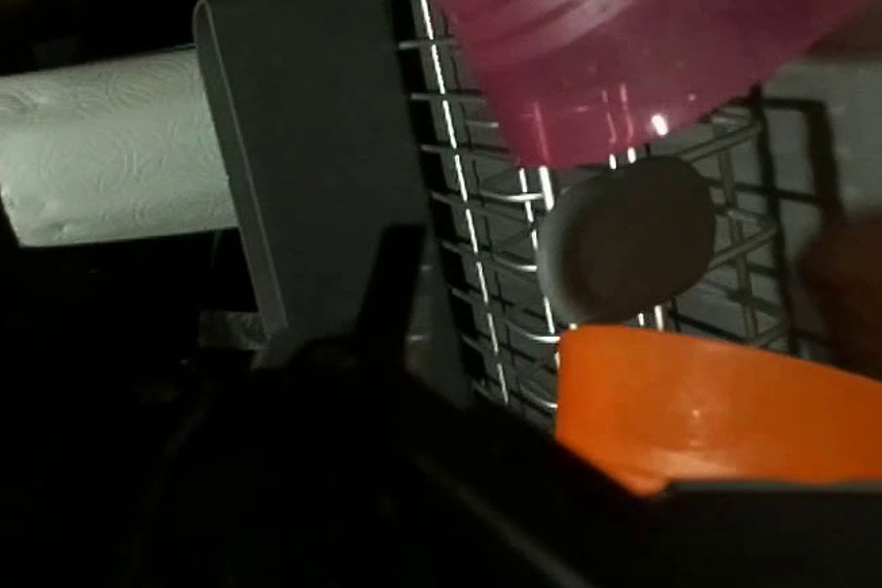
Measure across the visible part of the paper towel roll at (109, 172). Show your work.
Actual size ≈ 13.1 cm
Endpoints: (92, 64), (120, 239)
Size in pixels = √((120 - 92)² + (239 - 64)²) = 177 px
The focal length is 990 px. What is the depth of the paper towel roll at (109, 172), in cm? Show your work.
Distance from the camera = focal length · actual size / size in pixels = 990 · 13.1 / 177 = 73.3 cm
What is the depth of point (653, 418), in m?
0.221
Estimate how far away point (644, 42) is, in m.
0.184
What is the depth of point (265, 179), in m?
0.553
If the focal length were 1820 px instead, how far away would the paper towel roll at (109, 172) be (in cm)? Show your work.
Distance from the camera = focal length · actual size / size in pixels = 1820 · 13.1 / 177 = 134.7 cm
